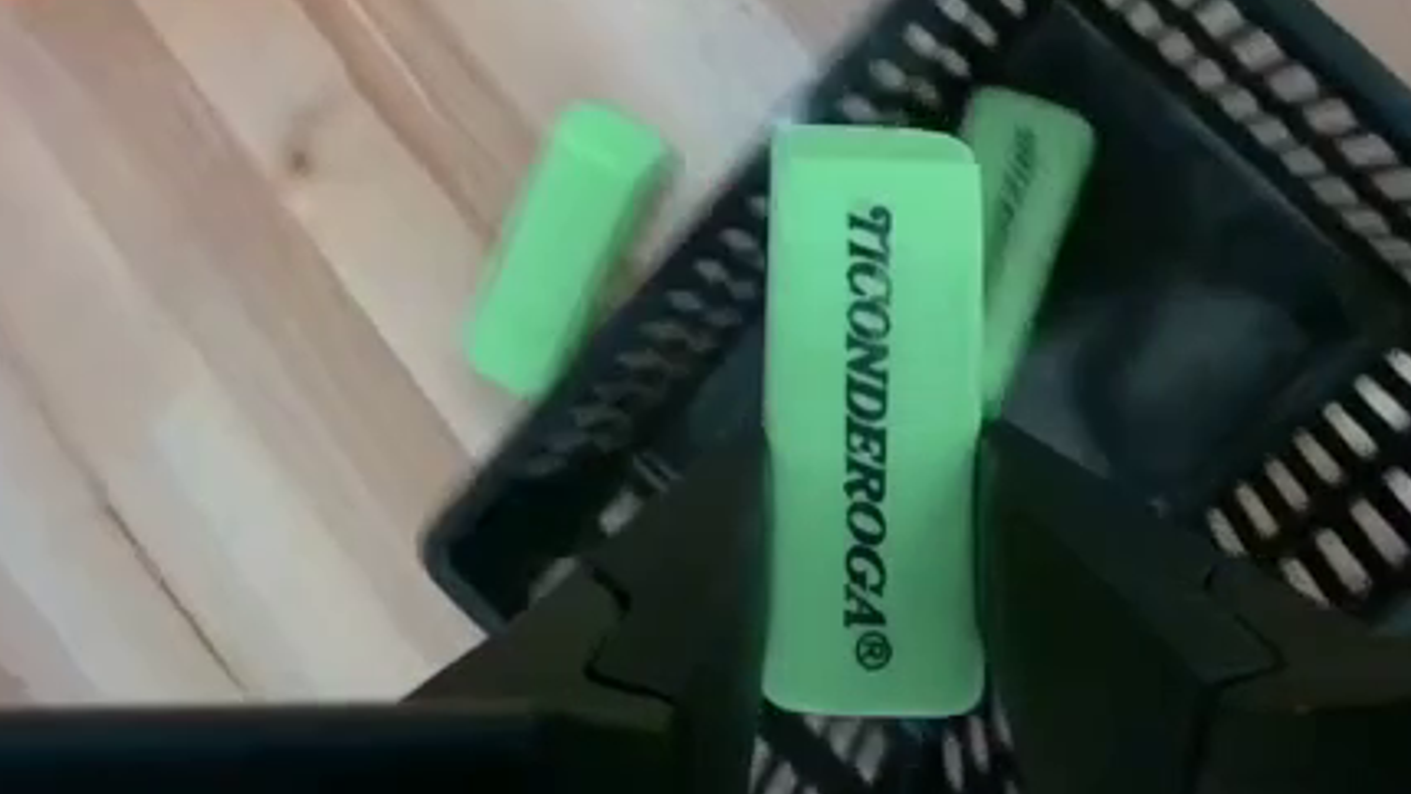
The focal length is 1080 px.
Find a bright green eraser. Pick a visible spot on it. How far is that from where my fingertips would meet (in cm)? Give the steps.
Where the fingertips would meet: at (889, 485), depth ≈ 10.9 cm
Bright green eraser: at (871, 375), depth ≈ 10.1 cm
Ahead = object depth - fingertip depth = 10.1 - 10.9 = -0.8 cm
Right of the fingertips ≈ -0.2 cm
Down from the fingertips ≈ -1.2 cm
Distance = √(ahead² + right² + down²) = √((-0.8)² + (-0.2)² + (-1.2)²) = 1.5 cm
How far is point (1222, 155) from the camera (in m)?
0.19
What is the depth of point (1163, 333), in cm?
19.6
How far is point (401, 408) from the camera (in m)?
0.24
